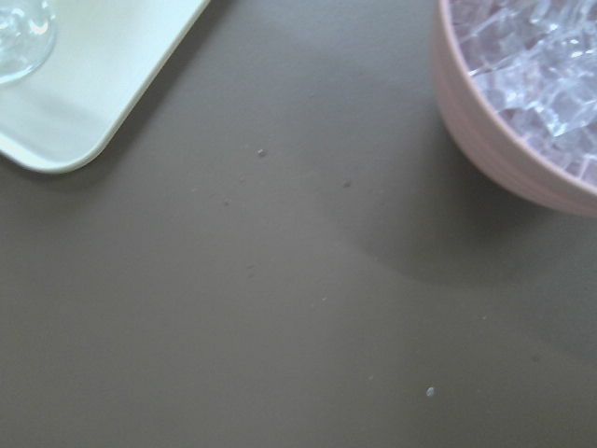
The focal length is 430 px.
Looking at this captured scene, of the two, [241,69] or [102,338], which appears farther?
[241,69]

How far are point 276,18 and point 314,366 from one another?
0.752 ft

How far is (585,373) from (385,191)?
16.9cm

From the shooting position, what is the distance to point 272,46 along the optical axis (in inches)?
11.42

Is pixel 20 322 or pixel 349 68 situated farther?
pixel 349 68

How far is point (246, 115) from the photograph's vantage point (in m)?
0.28

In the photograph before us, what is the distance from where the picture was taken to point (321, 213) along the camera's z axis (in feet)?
0.90

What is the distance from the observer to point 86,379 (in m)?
0.25

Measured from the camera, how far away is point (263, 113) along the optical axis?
278 mm

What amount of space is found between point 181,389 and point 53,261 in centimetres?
10.8

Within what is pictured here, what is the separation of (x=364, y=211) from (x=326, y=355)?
92mm

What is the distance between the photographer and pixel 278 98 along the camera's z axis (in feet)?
0.92

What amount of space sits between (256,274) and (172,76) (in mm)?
142

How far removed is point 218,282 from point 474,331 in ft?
0.53

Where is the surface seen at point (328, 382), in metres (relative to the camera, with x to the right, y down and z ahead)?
(0.018, 0.093, 0.260)

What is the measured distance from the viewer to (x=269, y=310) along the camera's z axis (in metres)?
0.26

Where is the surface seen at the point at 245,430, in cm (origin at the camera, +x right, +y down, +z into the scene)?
(-3.1, 11.9, 25.3)

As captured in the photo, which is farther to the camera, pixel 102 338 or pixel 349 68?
pixel 349 68

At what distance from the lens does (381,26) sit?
29.5 centimetres

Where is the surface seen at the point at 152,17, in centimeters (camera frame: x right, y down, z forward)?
(-9.9, -14.1, 29.2)

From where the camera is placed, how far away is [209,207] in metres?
0.27
